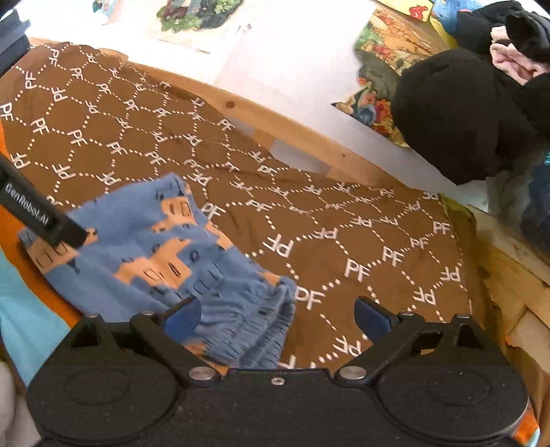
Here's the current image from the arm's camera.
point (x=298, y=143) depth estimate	22.6 inches
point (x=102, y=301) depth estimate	5.8 inches
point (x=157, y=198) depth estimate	10.4 inches
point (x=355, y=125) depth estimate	24.1 inches
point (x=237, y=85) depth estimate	23.4 inches
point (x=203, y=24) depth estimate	20.9 inches
